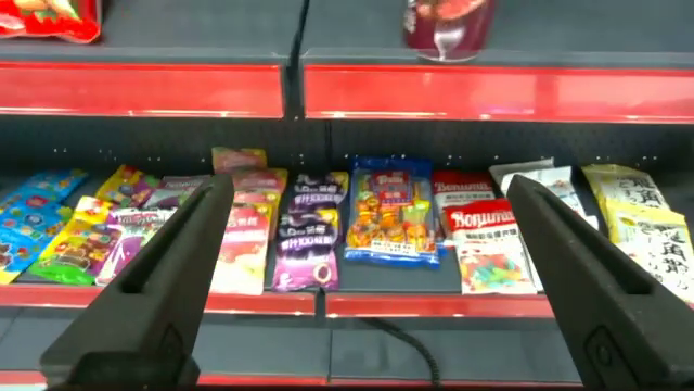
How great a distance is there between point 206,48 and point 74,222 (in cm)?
56.5

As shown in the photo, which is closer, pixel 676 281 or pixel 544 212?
pixel 544 212

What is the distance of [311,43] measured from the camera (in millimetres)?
284

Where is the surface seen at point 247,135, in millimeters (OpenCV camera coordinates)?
(-198, -135, 718)

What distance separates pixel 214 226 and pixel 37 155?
2.938ft

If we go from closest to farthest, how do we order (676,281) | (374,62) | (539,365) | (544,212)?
(544,212) < (374,62) < (676,281) < (539,365)

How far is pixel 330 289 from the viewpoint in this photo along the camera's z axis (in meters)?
0.593

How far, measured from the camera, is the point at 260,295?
59.7cm

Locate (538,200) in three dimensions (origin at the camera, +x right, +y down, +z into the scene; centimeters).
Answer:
(6.1, -0.1, 11.5)

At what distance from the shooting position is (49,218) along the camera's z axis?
0.670m

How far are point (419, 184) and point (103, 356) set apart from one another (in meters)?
0.663

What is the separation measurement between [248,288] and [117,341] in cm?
55.7

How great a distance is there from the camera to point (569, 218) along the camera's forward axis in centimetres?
10.6

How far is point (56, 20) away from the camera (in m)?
0.286

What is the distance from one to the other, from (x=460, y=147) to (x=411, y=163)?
108mm

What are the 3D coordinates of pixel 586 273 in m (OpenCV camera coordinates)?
(0.059, 0.017, 0.088)

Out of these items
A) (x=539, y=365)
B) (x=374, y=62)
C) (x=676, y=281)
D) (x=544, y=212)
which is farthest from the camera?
(x=539, y=365)

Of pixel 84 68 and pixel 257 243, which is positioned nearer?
pixel 84 68

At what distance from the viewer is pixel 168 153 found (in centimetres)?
75.2

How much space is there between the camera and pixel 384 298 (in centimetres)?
59.3

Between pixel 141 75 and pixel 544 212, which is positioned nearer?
pixel 544 212

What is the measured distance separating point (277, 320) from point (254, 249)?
0.399 meters

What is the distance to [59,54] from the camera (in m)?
0.278
